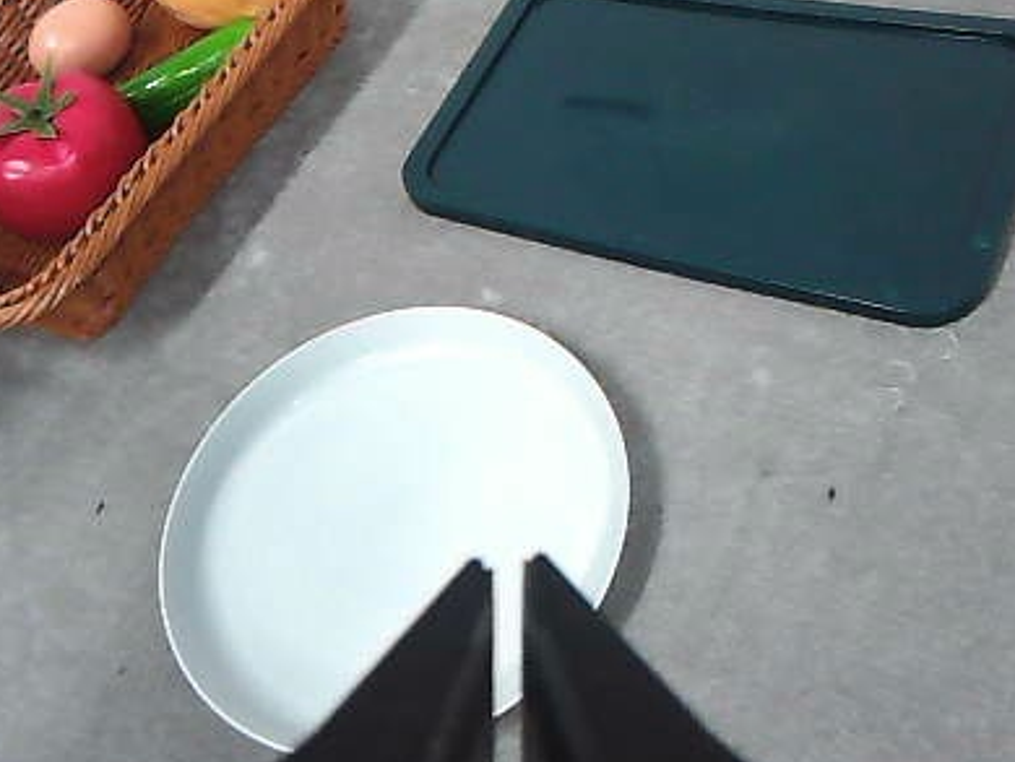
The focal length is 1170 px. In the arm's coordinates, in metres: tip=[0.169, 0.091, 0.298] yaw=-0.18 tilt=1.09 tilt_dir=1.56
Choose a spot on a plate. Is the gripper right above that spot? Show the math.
Plate: at (391, 513)
Spot straight below the gripper: below the picture
Gap right in the picture ~ -0.128 m
Gap up in the picture ~ 0.176 m
Picture right, in the arm's axes = (cos(yaw), sin(yaw)) = (cos(-0.18), sin(-0.18)) = (0.984, -0.179)
Picture up, in the arm's axes = (-sin(yaw), cos(yaw)) = (0.179, 0.984)
Move = gap right * picture right + gap up * picture up = -0.128 * (0.984, -0.179) + 0.176 * (0.179, 0.984) = (-0.094, 0.196) m
Target = tip + move = (0.169, 0.091) + (-0.094, 0.196) = (0.075, 0.287) m
Distance to move = sqrt((-0.094)**2 + 0.196**2) = 0.217 m
Lined up (within 0.02 m)? 0.217 >= 0.02, so no
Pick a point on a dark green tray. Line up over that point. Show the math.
Dark green tray: at (743, 136)
Spot straight below the gripper: below the picture
Gap right in the picture ~ 0.029 m
Gap up in the picture ~ 0.342 m
Picture right, in the arm's axes = (cos(yaw), sin(yaw)) = (cos(-0.18), sin(-0.18)) = (0.984, -0.179)
Picture up, in the arm's axes = (-sin(yaw), cos(yaw)) = (0.179, 0.984)
Move = gap right * picture right + gap up * picture up = 0.029 * (0.984, -0.179) + 0.342 * (0.179, 0.984) = (0.090, 0.331) m
Target = tip + move = (0.169, 0.091) + (0.090, 0.331) = (0.259, 0.422) m
Distance to move = sqrt(0.090**2 + 0.331**2) = 0.343 m
Lined up before the move (within 0.02 m)? 0.343 >= 0.02, so no
